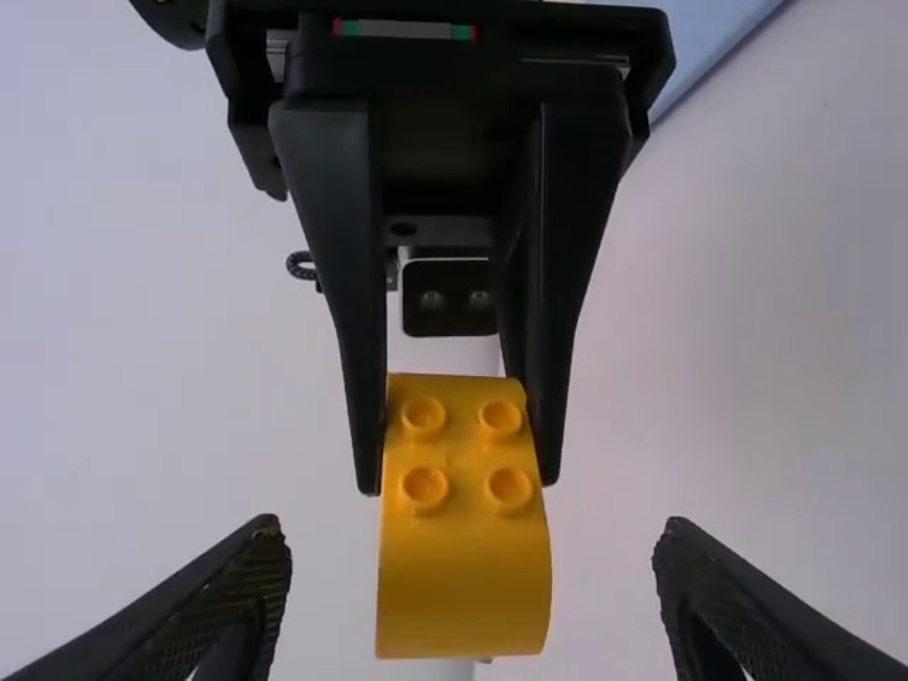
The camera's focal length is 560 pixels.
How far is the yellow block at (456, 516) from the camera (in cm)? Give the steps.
Physical span ~ 2.9 cm
Edges: (382, 516), (545, 516)
Apparent span = 545 - 382 = 163 px
Distance from the camera = focal length * physical span / apparent span = 560 * 2.9 / 163 = 10.0 cm
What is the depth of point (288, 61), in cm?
10.5
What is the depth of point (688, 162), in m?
0.40
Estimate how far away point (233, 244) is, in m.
0.54
